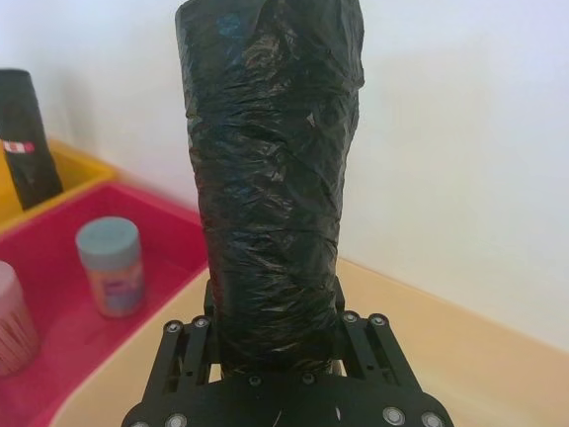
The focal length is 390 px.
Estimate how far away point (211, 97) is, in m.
0.101
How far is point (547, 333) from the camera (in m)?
0.264
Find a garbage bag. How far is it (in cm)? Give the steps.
Position in the image: (17, 129)
Endpoints: (2, 141), (44, 128)
Apparent size = √((44 − 2)² + (141 − 128)²) = 44 px
True size ≈ 4.2 cm
Distance = focal length × true size ÷ apparent size = 390 × 4.2 ÷ 44 = 37.2 cm
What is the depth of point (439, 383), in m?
0.311
